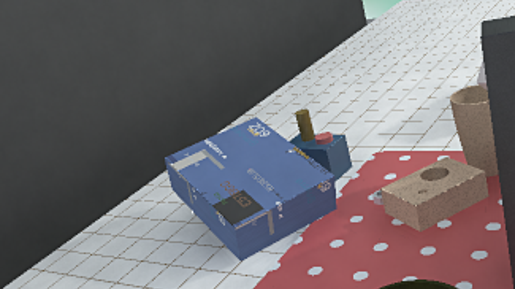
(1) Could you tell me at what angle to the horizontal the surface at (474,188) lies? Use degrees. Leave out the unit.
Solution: 89
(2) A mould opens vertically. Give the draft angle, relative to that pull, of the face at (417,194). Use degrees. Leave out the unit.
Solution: 88
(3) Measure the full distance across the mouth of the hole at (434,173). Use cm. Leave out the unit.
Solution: 3
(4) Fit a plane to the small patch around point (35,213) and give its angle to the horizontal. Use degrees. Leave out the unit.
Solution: 90
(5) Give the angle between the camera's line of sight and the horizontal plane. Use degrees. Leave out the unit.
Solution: 20
